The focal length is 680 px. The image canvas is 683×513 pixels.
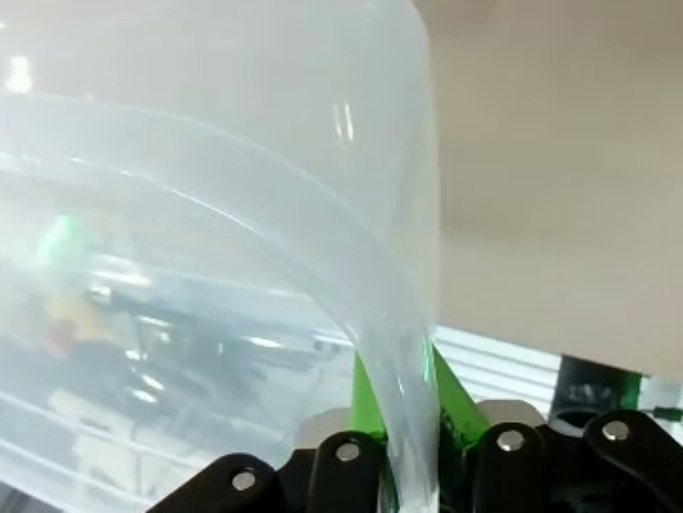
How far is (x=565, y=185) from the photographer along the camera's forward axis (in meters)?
0.317

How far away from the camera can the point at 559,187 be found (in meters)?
0.319

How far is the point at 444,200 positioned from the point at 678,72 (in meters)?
0.142

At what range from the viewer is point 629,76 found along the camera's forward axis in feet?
0.856

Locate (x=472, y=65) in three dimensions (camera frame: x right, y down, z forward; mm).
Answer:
(57, -83, 287)

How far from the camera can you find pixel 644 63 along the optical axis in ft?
0.833

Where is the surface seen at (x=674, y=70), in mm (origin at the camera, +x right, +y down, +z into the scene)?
(136, -75, 250)

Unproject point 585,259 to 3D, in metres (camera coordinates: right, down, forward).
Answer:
(0.128, 0.002, 0.347)

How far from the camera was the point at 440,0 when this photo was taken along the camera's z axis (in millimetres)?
269

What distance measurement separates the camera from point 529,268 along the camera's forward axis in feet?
1.208

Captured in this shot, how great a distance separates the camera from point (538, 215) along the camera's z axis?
1.105ft

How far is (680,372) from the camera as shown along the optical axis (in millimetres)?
384

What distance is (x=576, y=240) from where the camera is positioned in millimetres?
339
